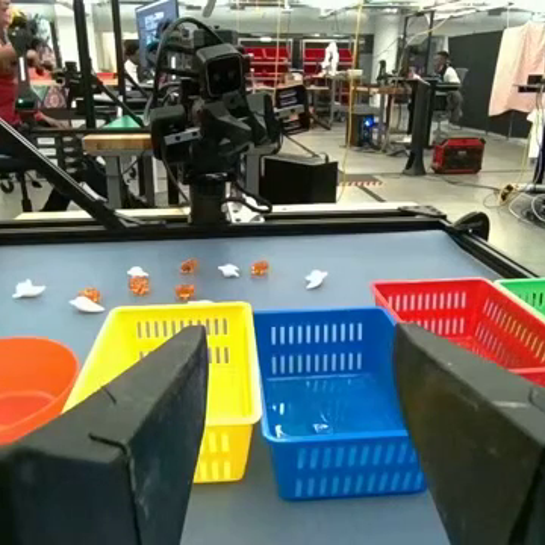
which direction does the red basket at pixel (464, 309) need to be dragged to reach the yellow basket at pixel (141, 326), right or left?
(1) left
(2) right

1

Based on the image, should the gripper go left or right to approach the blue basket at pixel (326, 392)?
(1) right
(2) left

1

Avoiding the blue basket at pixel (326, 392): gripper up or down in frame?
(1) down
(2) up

2

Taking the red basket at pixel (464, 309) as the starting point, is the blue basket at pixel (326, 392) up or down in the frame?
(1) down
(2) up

1

